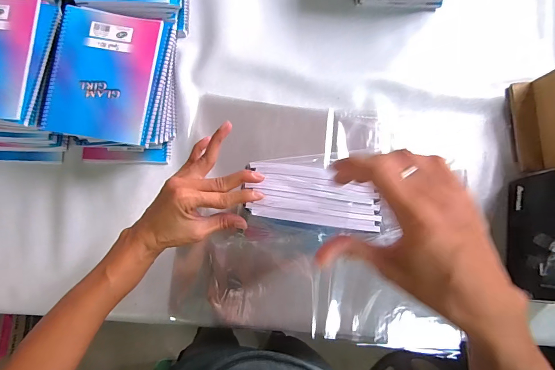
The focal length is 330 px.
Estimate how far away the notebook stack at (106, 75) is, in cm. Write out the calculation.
Edges: (120, 14), (95, 142)
Physical size ≈ 21.4 cm
Apparent size = √((120 − 95)² + (142 − 14)²) = 130 px
Depth = focal length × physical size ÷ apparent size = 330 × 21.4 ÷ 130 = 54.3 cm
